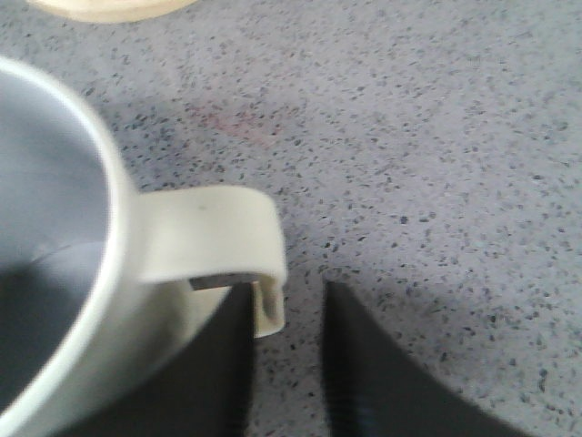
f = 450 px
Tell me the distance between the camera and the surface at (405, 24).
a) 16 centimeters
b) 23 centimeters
b

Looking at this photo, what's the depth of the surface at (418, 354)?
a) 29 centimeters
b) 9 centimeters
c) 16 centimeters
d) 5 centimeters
c

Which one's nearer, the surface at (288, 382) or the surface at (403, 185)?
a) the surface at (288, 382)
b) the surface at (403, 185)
a

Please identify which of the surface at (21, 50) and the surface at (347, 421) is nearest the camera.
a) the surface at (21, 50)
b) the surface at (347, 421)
b

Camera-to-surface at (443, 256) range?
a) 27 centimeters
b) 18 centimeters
b

